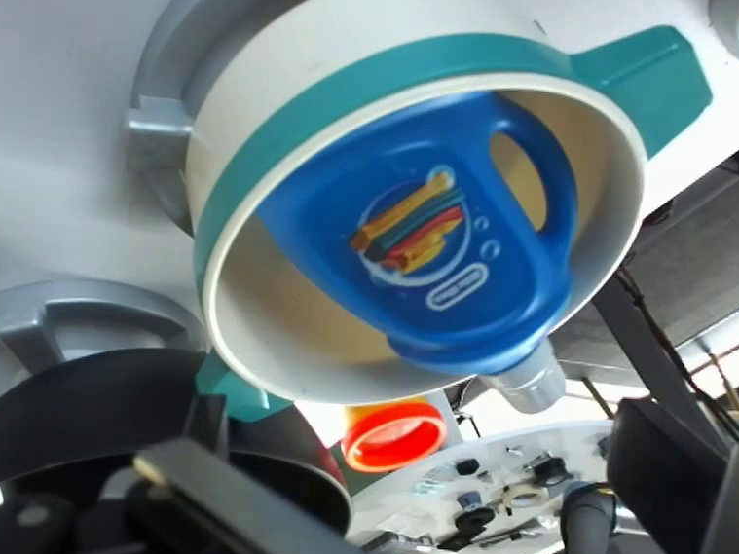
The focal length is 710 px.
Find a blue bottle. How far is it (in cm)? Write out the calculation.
Position in the image: (394, 218)
Edge pixels: (358, 316), (546, 128)
Apparent size = √((546 - 358)² + (316 - 128)²) = 266 px
Real size ≈ 6.6 cm
Depth = focal length × real size / apparent size = 710 × 6.6 / 266 = 17.6 cm
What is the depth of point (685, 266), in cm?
246.0
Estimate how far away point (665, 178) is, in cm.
31.7
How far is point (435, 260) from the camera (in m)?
0.180
